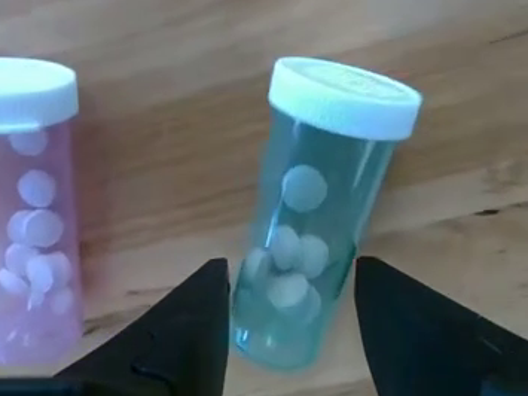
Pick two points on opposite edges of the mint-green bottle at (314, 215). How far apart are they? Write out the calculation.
Physical span ~ 6.9 cm
Edge pixels: (276, 370), (352, 66)
Span in the image = sqrt((352 - 276)**2 + (370 - 66)**2) = 313 px
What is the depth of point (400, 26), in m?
0.099
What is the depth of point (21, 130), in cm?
8.0
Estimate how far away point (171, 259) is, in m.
0.121
